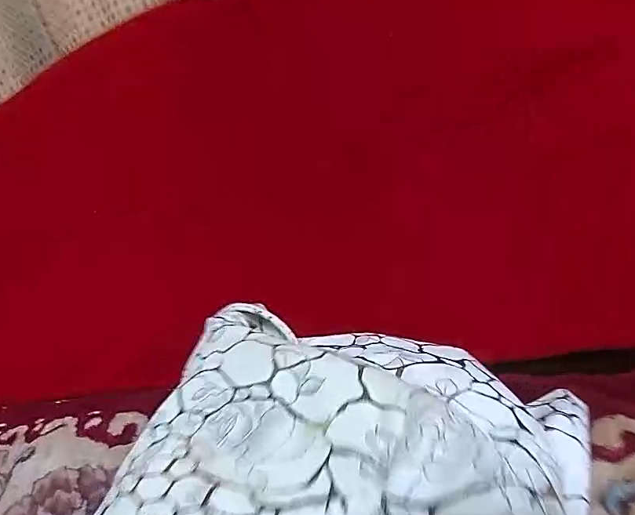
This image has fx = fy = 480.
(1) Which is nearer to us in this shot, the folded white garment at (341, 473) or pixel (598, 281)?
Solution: folded white garment at (341, 473)
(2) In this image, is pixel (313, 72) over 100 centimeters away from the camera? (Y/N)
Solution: N.
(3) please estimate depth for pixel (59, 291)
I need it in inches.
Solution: 22.1
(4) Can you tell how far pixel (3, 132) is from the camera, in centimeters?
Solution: 68.4
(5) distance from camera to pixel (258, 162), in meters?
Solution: 0.493
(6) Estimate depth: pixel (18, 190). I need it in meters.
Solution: 0.640
